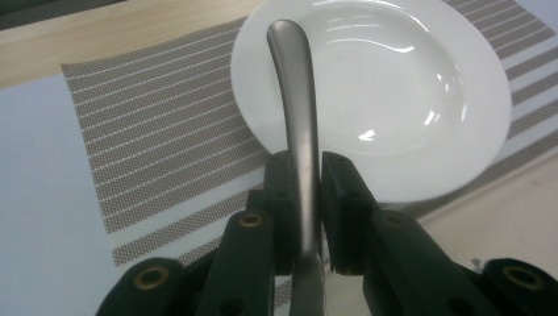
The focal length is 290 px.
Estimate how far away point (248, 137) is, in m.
0.22
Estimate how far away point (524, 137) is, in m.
0.23
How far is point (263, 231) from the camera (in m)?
0.07
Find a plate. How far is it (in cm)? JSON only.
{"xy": [413, 99], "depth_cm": 23.7}
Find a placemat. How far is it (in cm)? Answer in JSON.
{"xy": [177, 154], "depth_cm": 21.5}
